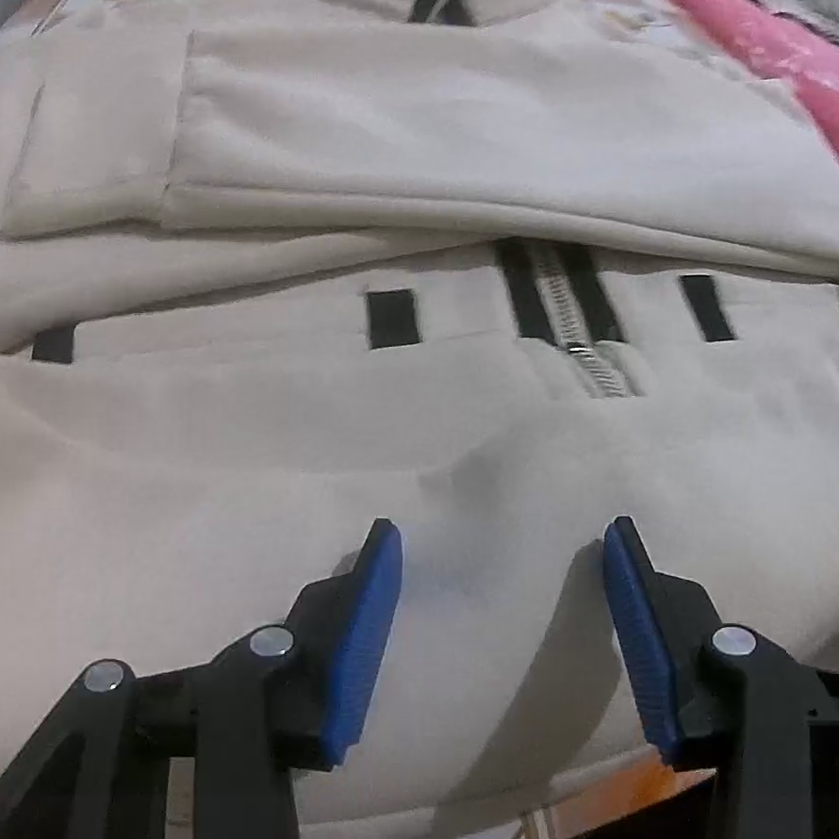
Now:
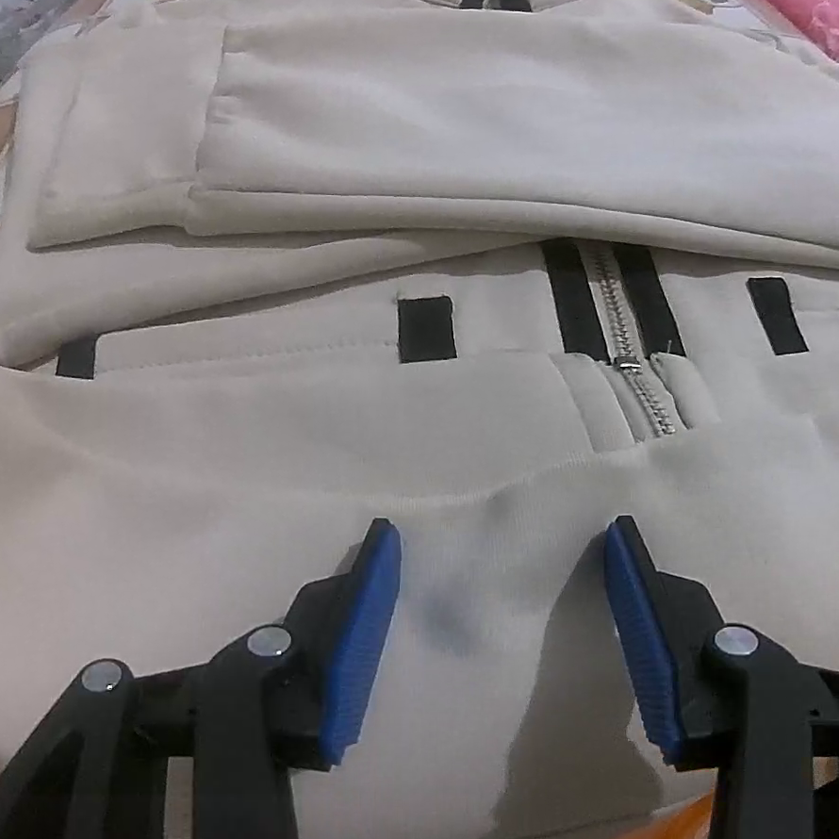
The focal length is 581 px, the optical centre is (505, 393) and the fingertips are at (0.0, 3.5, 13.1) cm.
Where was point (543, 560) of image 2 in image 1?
[524, 534]
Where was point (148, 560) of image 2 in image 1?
[137, 545]
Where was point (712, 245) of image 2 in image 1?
[652, 246]
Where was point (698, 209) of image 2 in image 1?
[641, 213]
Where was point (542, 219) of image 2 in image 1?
[499, 219]
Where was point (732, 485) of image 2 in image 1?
[685, 452]
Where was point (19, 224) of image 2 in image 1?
out of view
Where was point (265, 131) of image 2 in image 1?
[235, 131]
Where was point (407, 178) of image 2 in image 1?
[373, 180]
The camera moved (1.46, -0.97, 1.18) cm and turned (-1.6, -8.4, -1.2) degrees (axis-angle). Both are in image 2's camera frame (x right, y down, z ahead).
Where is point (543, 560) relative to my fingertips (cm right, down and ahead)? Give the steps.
Match in image 1: (524, 534)
Lens distortion: small
Corrected for the turn = (524, 534) rotated by (1.6, 8.4, 1.2) degrees = (607, 520)
Parallax in x = 607 - 543 = 64 px
Pixels from centre = 607 - 505 = 102 px
Depth = (focal length * move right - pixels from centre * move ahead) / parallax = (581 * 1.46 - 102 * 1.18) / 64 = (848.26 - 120.36) / 64 = 727.9 / 64 = 11.4 cm
Right of the camera = (x - centre x) * depth / focal length = (543 - 505) * 11.4 / 581 = 0.7 cm
Down from the camera = (y - centre y) * depth / focal length = (560 - 393) * 11.4 / 581 = 3.3 cm
From the fingertips = (right, down, depth) - fingertips = (0.7, 3.3, 11.4) - (0.0, 3.5, 13.1) = (0.7, -0.2, -1.7) cm
Is that point where the fingertips would close? yes
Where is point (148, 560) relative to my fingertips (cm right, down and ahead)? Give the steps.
Match in image 1: (137, 545)
Lens distortion: significant, but it mostly cancels in the depth
Corrected for the turn = (137, 545) rotated by (1.6, 8.4, 1.2) degrees = (246, 511)
Parallax in x = 246 - 148 = 98 px
Pixels from centre = 246 - 505 = -259 px
Depth = (focal length * move right - pixels from centre * move ahead) / parallax = (581 * 1.46 - (-259) * 1.18) / 98 = (848.26 - (-305.62)) / 98 = 1153.88 / 98 = 11.8 cm
Right of the camera ≈ -8.7 cm
Down from the camera ≈ 4.0 cm
From the fingertips = (right, down, depth) - fingertips = (-8.7, 4.0, 11.8) - (0.0, 3.5, 13.1) = (-8.7, 0.5, -1.3) cm
Is that point where the fingertips would close? no
